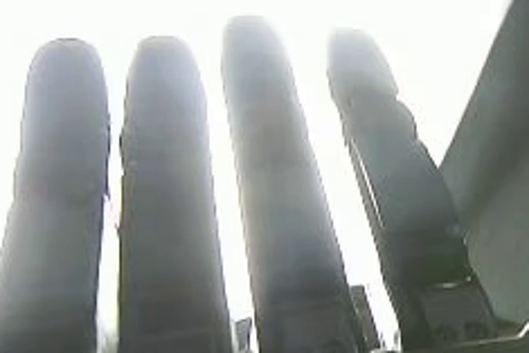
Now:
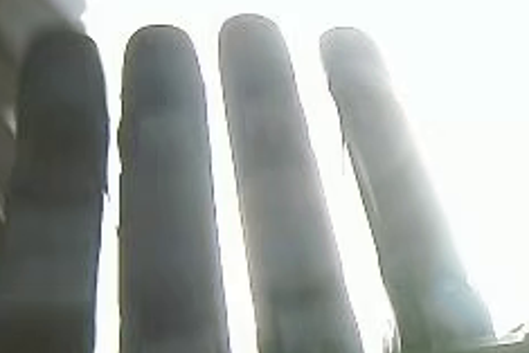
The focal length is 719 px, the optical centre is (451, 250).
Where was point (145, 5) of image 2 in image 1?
out of view
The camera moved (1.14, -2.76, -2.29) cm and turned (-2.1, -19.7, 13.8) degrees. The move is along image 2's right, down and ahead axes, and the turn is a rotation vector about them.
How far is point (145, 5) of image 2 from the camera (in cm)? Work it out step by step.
Match in image 1: out of view, so can't triangulate
Depth ≈ 47.0 cm
